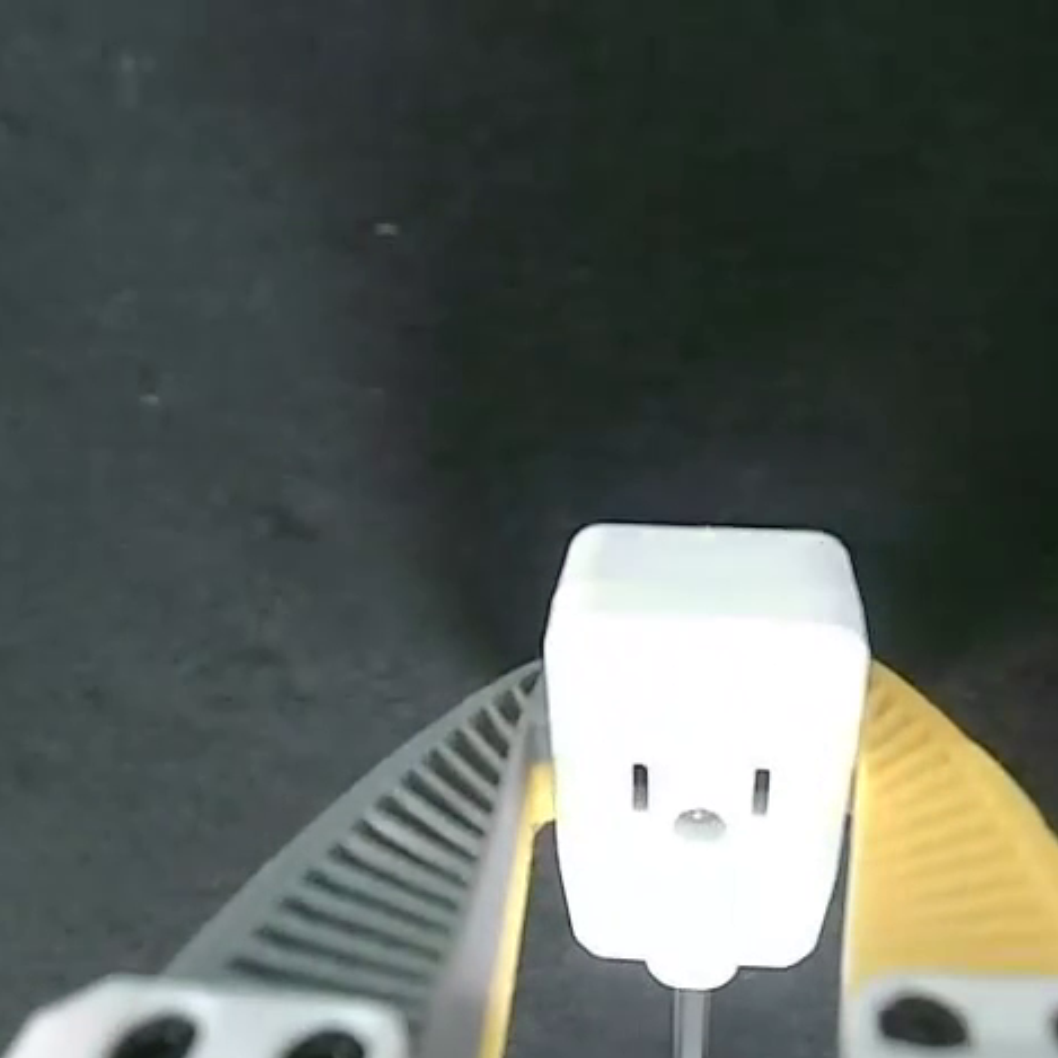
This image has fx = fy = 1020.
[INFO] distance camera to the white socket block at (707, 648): 4.1 inches
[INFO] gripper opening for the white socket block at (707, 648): 1.3 inches
